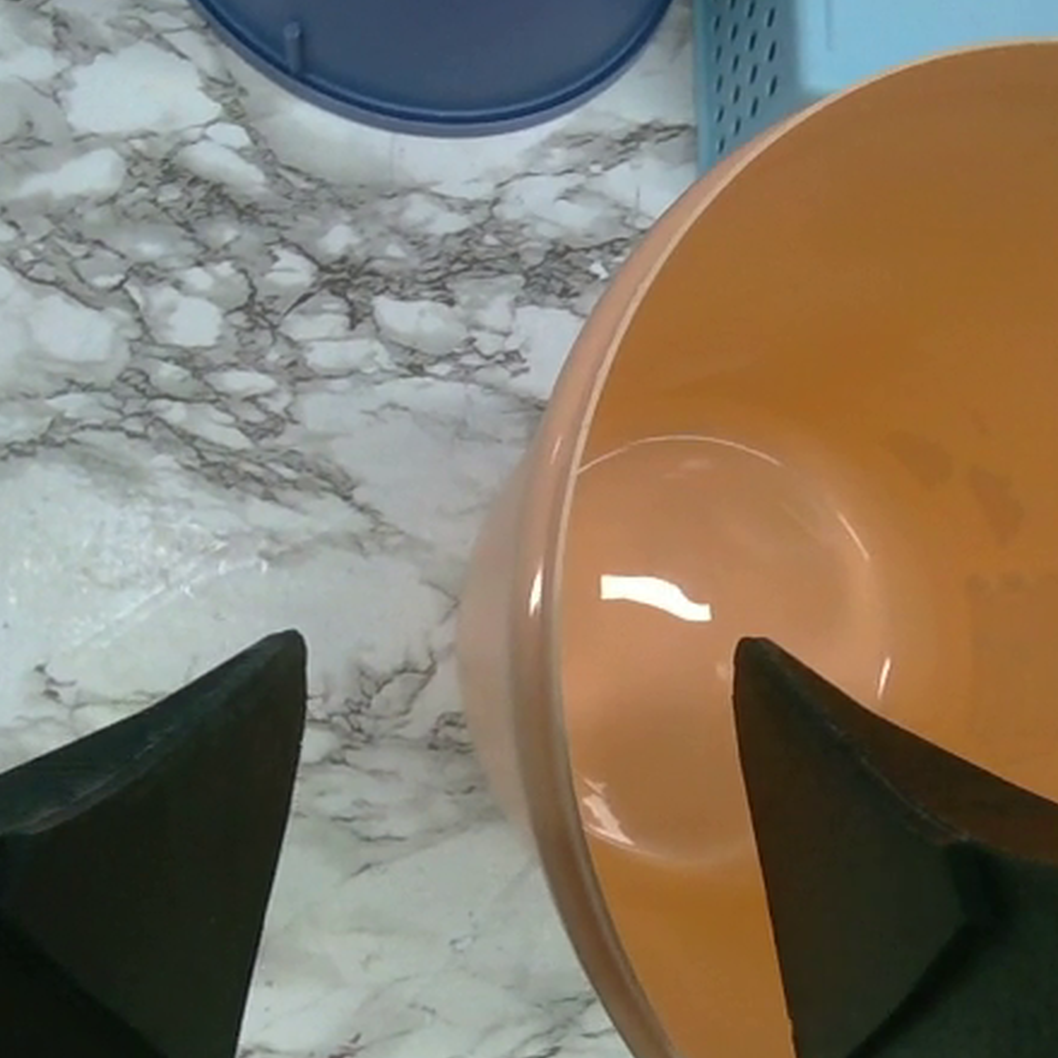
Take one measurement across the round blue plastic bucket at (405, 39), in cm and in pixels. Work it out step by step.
Real size ≈ 17.8 cm
Edges: (232, 42), (645, 42)
Apparent size = 645 − 232 = 413 px
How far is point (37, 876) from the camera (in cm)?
7.3
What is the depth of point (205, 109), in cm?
38.7
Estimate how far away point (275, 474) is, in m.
0.378
